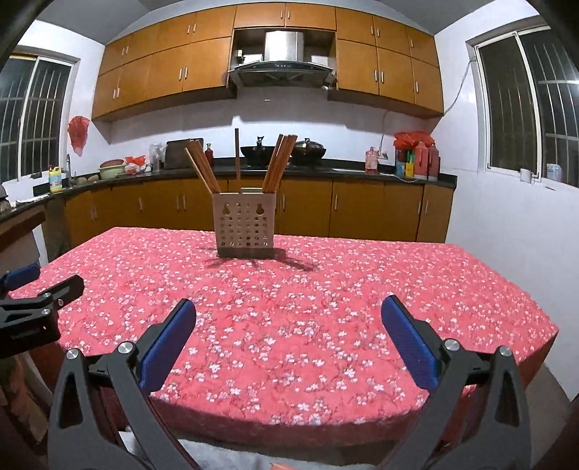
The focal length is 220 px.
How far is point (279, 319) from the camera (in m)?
0.291
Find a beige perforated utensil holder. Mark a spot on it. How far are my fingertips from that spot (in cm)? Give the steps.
Where the fingertips would meet: at (291, 296), depth ≈ 12.9 cm
Beige perforated utensil holder: at (244, 219), depth ≈ 44.8 cm
Forward = object depth - fingertip depth = 44.8 - 12.9 = 31.9 cm
Right of the fingertips ≈ -9.2 cm
Down from the fingertips ≈ -6.8 cm
Total distance = sqrt(forward^2 + right^2 + down^2) = sqrt(31.9^2 + (-9.2)^2 + (-6.8)^2) = 33.9 cm
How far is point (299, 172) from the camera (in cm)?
151.8
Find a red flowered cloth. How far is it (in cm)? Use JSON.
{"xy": [288, 358], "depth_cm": 22.7}
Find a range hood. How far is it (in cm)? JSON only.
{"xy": [284, 67], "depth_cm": 137.4}
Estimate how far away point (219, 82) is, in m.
1.440
